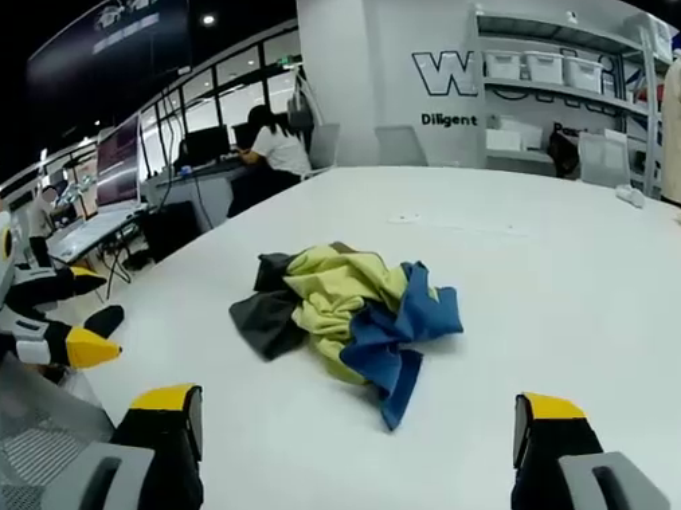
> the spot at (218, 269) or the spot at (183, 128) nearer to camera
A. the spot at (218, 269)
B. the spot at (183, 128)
A
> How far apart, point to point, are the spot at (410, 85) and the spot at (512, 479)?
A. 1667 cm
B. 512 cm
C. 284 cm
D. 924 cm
C
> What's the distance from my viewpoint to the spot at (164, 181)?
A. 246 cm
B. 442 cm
A
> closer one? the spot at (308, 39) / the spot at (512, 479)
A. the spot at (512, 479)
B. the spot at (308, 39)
A
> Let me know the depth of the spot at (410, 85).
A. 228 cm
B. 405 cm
A
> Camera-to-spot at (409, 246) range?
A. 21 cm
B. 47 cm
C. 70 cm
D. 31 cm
B
